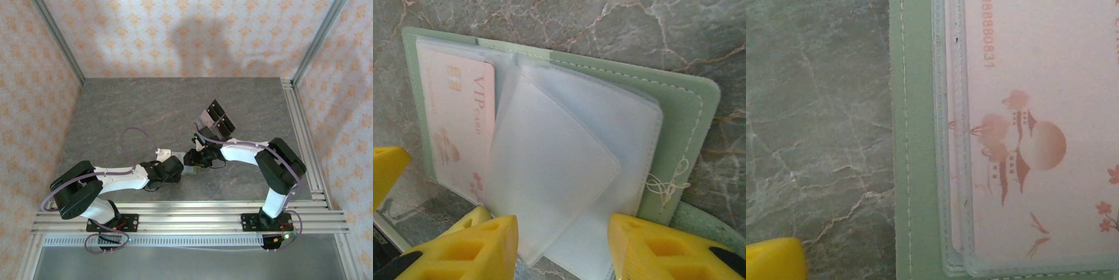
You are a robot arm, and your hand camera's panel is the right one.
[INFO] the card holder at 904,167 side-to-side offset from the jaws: 2.1 cm to the left
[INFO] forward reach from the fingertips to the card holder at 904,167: 1.7 cm
